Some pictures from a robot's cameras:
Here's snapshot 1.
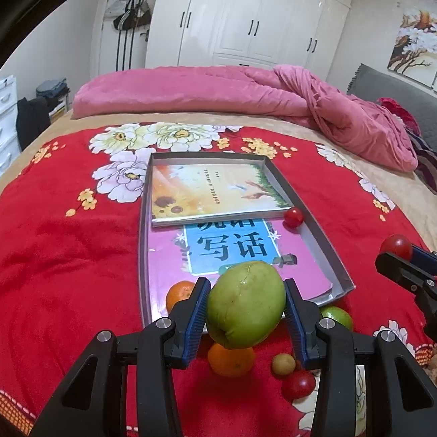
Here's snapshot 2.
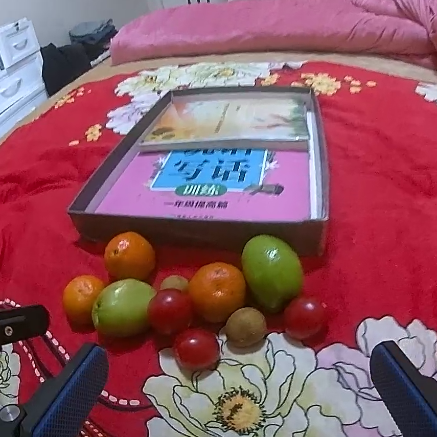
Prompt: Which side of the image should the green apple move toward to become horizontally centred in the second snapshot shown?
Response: right

